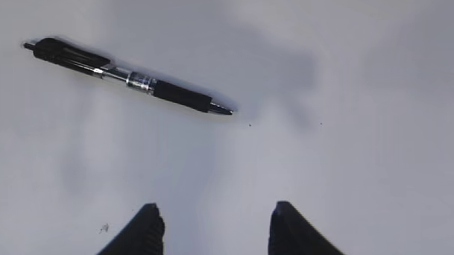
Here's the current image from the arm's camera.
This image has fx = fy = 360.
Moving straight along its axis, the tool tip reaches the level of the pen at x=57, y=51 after 6in.
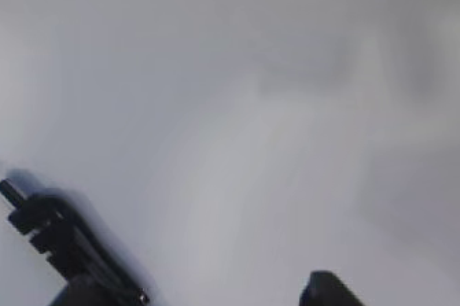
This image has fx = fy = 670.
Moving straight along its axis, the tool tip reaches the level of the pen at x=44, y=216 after 3in.
